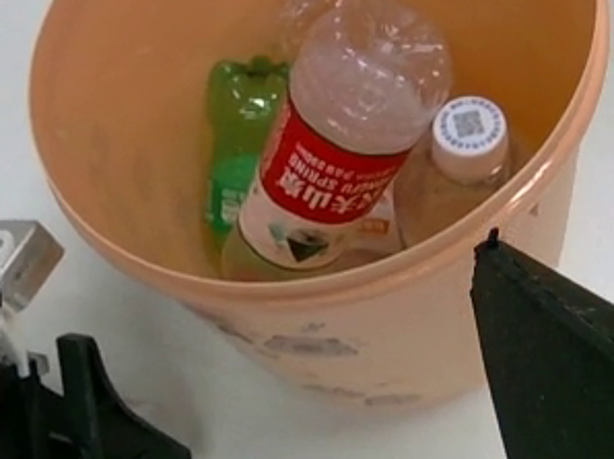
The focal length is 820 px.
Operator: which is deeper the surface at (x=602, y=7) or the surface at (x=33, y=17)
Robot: The surface at (x=33, y=17).
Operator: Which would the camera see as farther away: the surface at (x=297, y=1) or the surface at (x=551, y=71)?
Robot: The surface at (x=297, y=1).
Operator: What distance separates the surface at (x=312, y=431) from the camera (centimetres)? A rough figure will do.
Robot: About 49 centimeters.
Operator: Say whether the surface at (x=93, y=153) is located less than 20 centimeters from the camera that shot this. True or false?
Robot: False.
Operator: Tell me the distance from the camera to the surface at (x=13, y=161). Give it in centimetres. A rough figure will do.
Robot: About 64 centimeters.
